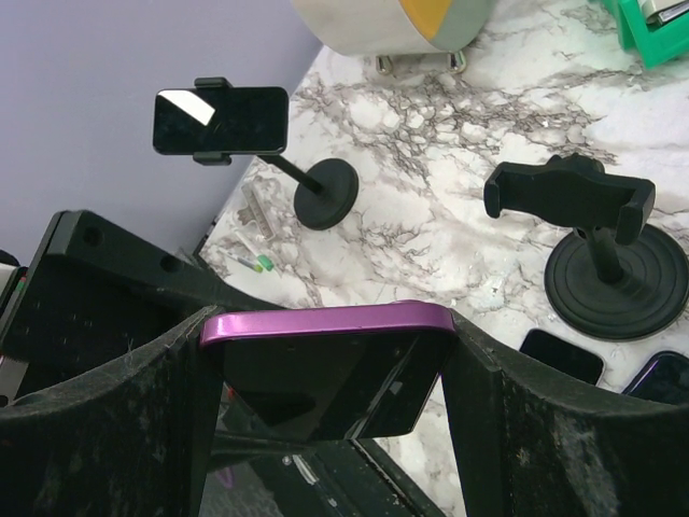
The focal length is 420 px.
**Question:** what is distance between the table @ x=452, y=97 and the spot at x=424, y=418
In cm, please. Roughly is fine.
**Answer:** 40 centimeters.

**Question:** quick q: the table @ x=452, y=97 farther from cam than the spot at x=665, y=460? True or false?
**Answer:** True.

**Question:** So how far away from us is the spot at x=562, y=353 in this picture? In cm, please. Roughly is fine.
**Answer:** 38 centimeters.

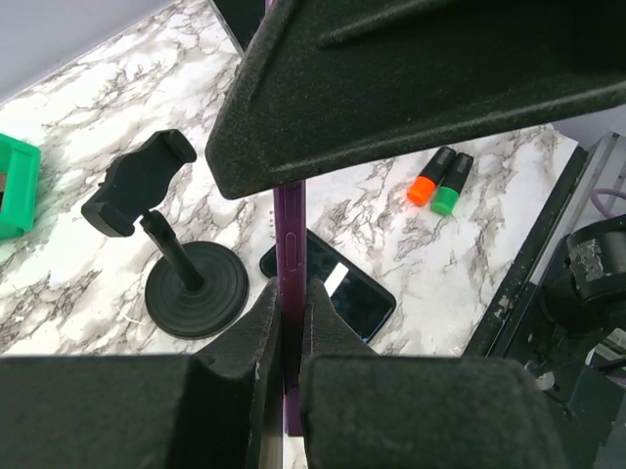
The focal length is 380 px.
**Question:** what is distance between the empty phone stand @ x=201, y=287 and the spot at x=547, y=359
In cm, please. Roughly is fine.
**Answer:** 37 centimeters.

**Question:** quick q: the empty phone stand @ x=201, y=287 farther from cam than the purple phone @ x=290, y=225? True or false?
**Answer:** True.

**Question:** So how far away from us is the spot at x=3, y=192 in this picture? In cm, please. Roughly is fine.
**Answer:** 45 centimeters.

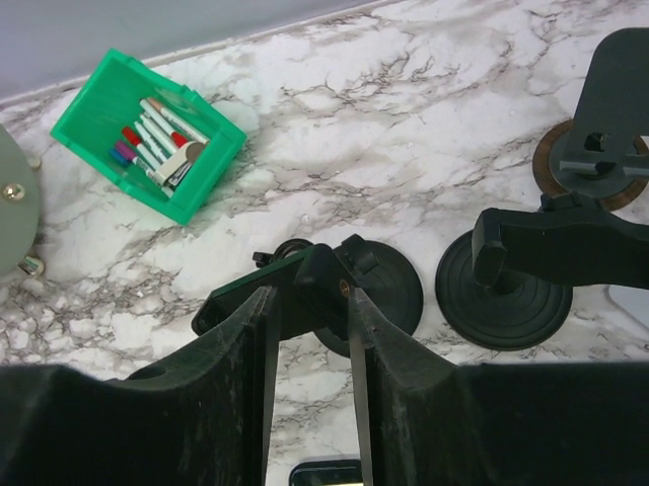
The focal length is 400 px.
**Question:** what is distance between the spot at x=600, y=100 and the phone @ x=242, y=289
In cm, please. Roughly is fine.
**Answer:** 28 centimeters.

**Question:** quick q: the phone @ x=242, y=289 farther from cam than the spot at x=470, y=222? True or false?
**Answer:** False.

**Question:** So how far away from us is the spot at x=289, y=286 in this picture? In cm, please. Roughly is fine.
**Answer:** 17 centimeters.

